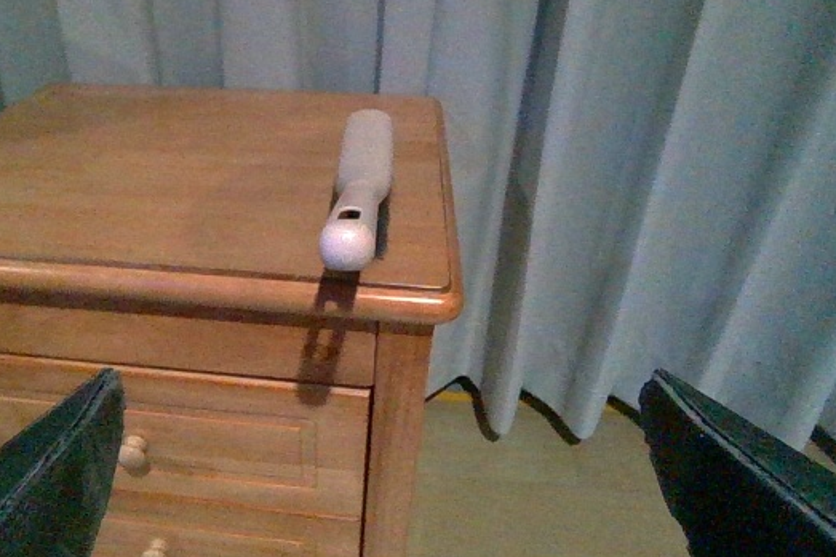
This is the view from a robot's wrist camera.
What forward distance along the tool axis separates the fingertips from the wooden two-drawer nightstand at (128, 231)? Answer in a sentence.

Along the tool axis, the wooden two-drawer nightstand at (128, 231) sits beyond the tool tip by 12.5in.

In this picture, the wooden two-drawer nightstand at (128, 231) is left of the gripper or right? Answer in a sentence.

In the photo, the wooden two-drawer nightstand at (128, 231) is found to the left of the gripper.

